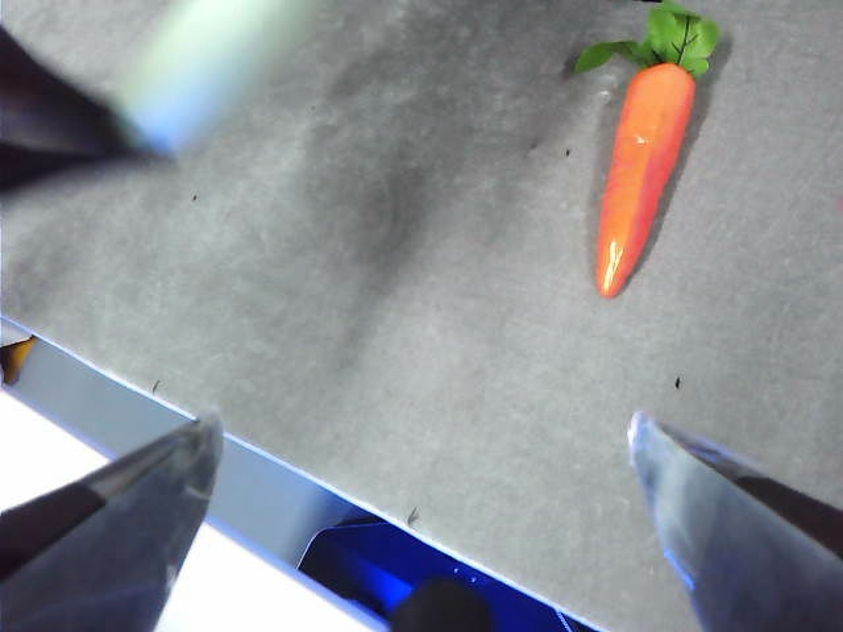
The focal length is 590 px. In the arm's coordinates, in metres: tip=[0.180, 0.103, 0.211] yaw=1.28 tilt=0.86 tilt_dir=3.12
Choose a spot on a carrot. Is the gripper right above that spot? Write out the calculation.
Carrot: at (677, 46)
Spot straight below the gripper: (542, 528)
Offset right in the picture ≈ 0.103 m
Offset up in the picture ≈ 0.264 m
Picture right, in the arm's axes = (cos(yaw), sin(yaw)) = (cos(1.28), sin(1.28)) = (0.287, 0.958)
Picture up, in the arm's axes = (-sin(yaw), cos(yaw)) = (-0.958, 0.287)
Move = offset right × picture right + offset up × picture up = 0.103 × (0.287, 0.958) + 0.264 × (-0.958, 0.287) = (-0.223, 0.174) m
New position = tip + move = (0.180, 0.103) + (-0.223, 0.174) = (-0.043, 0.277) m
Length of the move = √((-0.223)² + 0.174²) = 0.283 m
Lined up (within 0.02 m)? 0.283 ≥ 0.02, so no
